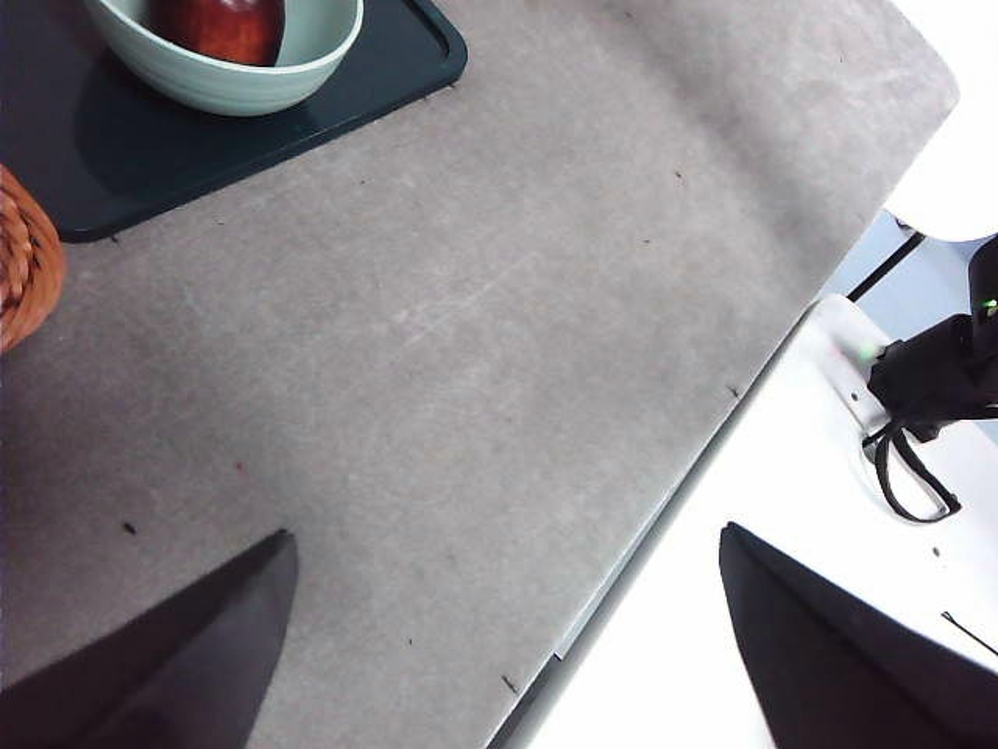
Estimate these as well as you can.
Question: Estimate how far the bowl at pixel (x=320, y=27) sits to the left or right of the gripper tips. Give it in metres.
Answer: 0.094 m to the left

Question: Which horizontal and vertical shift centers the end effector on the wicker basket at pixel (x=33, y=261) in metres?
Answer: 0.149 m to the left, then 0.027 m up

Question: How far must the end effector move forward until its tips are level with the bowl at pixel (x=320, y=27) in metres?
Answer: 0.282 m

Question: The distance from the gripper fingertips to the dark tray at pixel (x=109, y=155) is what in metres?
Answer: 0.284 m

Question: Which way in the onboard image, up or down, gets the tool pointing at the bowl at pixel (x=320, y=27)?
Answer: Up

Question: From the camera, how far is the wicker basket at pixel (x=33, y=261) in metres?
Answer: 0.220 m

